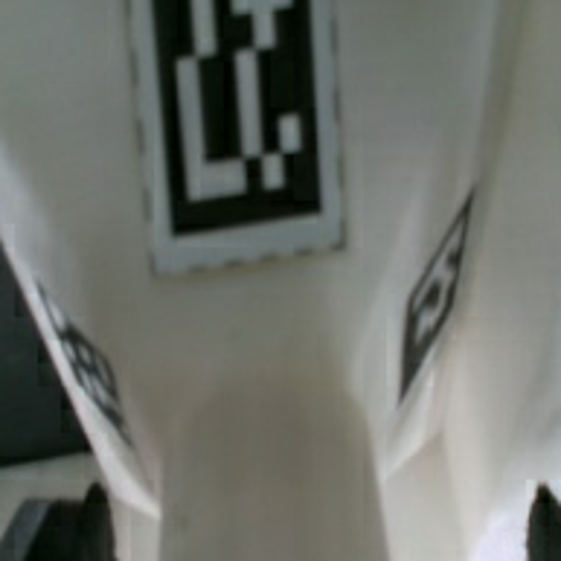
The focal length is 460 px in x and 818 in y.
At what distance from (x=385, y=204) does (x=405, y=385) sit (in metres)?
0.028

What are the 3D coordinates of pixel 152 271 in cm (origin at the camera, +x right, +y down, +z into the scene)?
(-1.8, -0.1, 6.5)

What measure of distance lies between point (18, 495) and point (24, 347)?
3.1cm

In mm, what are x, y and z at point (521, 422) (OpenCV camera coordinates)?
(43, 14, 81)

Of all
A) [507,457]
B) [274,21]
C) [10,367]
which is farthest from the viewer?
[10,367]

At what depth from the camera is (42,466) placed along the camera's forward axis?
12.7cm

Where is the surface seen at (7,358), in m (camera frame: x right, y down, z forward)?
(-0.063, 0.010, 0.108)

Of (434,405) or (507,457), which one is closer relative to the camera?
(507,457)

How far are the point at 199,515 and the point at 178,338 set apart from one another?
0.016m

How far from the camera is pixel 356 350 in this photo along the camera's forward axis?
0.237ft

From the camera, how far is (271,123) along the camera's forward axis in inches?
2.37

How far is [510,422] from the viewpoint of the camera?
0.083m

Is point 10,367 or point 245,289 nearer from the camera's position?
point 245,289

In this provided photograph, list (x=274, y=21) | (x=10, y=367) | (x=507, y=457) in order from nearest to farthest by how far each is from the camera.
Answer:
(x=274, y=21) < (x=507, y=457) < (x=10, y=367)

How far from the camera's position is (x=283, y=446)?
0.070 metres

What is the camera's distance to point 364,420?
79 mm

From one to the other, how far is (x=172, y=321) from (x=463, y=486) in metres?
0.073

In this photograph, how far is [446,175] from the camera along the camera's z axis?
69mm

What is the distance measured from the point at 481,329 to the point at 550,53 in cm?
3.6

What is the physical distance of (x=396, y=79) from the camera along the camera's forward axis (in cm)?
6.1

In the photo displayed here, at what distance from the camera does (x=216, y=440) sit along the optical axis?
72 millimetres

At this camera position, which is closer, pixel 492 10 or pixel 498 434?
pixel 492 10

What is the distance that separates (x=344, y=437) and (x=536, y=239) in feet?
0.112
